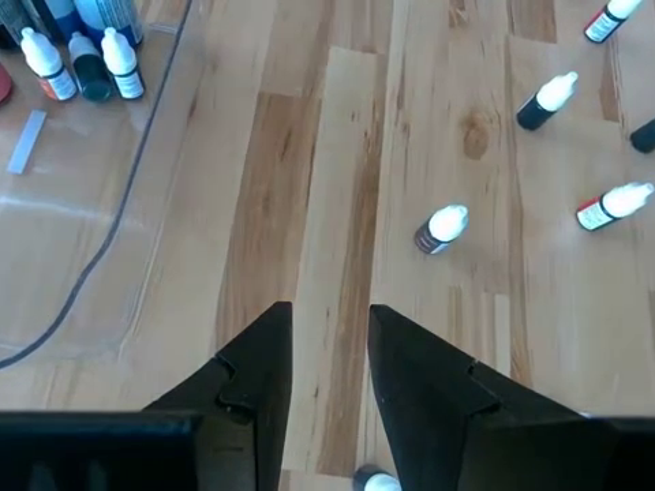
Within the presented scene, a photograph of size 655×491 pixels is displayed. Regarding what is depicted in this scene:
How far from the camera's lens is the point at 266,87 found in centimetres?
30.4

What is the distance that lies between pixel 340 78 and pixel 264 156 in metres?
0.08

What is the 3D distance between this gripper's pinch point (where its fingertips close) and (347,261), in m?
0.16

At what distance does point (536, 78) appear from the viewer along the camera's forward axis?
0.35m

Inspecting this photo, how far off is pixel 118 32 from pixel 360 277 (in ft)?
0.71

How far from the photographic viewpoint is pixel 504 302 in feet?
0.92

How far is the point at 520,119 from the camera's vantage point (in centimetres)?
32.6

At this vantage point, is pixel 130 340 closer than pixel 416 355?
No

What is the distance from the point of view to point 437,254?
284 mm

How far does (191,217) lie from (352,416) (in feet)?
0.49

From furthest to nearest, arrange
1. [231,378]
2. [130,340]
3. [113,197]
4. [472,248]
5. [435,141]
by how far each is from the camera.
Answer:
[435,141] → [472,248] → [113,197] → [130,340] → [231,378]

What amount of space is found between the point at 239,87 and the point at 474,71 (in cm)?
17.5

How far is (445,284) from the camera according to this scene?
0.914 feet

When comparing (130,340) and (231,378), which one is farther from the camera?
(130,340)

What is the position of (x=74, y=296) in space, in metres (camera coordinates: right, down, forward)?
(-0.143, 0.029, 0.238)

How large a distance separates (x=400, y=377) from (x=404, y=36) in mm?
316

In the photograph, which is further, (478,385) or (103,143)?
(103,143)

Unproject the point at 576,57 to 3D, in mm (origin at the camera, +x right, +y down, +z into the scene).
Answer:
(195, -147, 359)

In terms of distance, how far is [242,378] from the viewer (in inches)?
2.59

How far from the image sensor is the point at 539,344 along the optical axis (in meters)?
0.28

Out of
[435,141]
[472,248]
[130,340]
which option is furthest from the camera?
[435,141]

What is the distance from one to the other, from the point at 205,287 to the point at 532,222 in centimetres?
21.7

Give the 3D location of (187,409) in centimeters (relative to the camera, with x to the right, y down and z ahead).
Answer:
(-1.8, 2.1, 5.6)

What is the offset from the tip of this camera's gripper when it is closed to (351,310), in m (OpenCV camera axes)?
(0.011, 0.018, 0.153)

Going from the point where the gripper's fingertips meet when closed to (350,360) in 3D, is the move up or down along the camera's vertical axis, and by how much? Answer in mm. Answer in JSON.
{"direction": "down", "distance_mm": 46}

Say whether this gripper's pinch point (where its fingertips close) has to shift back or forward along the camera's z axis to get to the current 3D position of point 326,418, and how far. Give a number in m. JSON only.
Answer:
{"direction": "forward", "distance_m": 0.131}

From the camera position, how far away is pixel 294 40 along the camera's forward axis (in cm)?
32.0
